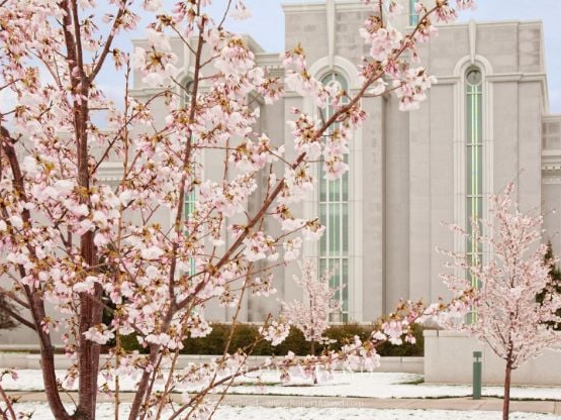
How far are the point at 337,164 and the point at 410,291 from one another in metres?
33.2

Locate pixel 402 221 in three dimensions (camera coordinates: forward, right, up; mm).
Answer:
(39251, 5393, -513)

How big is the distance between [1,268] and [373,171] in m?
33.4

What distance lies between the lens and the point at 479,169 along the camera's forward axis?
37484 mm

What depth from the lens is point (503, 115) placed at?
37354 millimetres

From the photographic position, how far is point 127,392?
67.0ft

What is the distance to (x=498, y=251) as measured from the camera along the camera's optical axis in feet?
49.6

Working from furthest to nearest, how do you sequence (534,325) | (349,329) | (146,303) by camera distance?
(349,329) → (534,325) → (146,303)

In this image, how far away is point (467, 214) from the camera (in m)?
37.5

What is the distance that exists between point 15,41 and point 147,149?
1.09 m

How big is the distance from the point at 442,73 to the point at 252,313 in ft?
43.6

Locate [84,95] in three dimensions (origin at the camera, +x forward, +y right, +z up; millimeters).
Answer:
(5237, -1151, 674)

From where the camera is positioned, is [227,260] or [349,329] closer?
[227,260]

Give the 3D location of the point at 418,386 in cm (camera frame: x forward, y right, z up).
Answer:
(2173, 338, -431)

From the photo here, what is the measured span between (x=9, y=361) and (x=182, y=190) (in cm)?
2553

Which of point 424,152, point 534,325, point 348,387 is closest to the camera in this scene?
point 534,325

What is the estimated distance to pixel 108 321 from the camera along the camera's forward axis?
3507 centimetres

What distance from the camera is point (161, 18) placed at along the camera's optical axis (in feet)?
15.3

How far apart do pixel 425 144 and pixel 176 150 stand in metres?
32.9

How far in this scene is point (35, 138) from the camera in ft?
20.0

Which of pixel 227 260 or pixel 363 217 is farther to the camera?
pixel 363 217

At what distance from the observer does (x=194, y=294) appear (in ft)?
15.8
